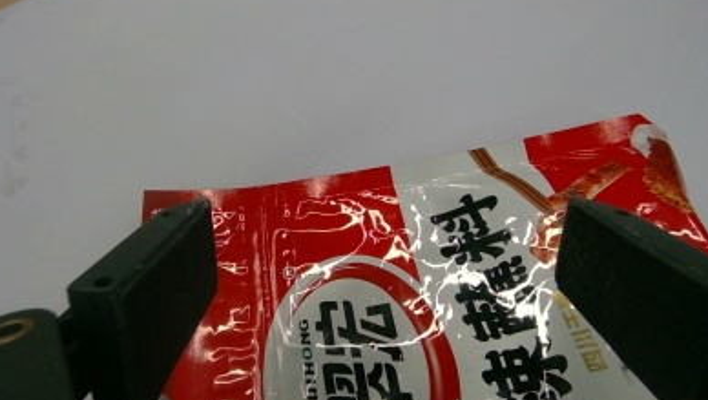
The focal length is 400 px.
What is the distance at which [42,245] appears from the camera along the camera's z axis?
17.4 centimetres

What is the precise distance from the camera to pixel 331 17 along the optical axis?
250mm

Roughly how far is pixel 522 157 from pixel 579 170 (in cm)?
2.2

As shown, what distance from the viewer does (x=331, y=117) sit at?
0.668 feet

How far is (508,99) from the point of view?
7.96 inches

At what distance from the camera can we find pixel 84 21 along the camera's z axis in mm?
268

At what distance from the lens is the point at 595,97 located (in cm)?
19.9

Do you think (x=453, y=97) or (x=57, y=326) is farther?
(x=453, y=97)

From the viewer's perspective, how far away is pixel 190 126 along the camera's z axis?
20.7 centimetres

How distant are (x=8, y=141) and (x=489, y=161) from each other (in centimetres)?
25.2

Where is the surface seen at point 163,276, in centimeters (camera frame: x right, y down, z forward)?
(-3.5, 1.4, 7.1)

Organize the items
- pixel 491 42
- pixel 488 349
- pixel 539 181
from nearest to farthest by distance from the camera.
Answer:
pixel 488 349, pixel 539 181, pixel 491 42

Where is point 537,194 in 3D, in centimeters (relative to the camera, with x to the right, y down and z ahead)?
(7.0, -0.2, 15.3)

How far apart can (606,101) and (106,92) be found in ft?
0.897

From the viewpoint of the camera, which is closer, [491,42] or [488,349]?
[488,349]

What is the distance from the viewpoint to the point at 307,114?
0.206 m

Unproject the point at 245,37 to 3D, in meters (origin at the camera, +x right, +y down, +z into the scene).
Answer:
(-0.069, -0.103, 0.245)

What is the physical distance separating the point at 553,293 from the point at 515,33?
0.526 feet

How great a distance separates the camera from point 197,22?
0.257 m

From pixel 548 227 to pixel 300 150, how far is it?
113 mm

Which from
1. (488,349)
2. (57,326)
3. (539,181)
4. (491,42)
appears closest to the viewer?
(57,326)

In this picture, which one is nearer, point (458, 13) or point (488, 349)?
point (488, 349)

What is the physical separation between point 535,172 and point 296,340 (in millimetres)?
113
